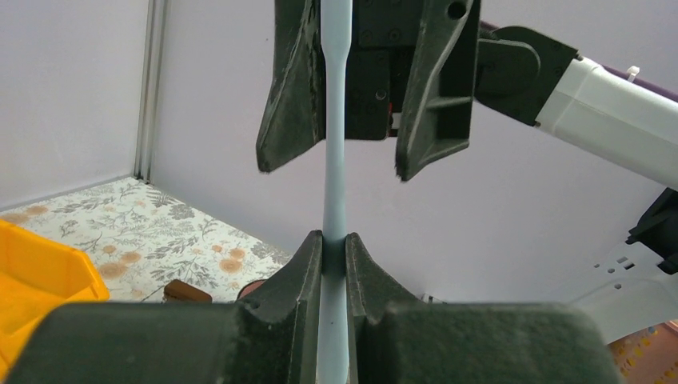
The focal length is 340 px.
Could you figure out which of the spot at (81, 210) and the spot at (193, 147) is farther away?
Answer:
spot at (193, 147)
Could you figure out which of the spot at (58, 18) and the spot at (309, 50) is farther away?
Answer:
spot at (58, 18)
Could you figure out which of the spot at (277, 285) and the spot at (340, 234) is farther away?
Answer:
spot at (340, 234)
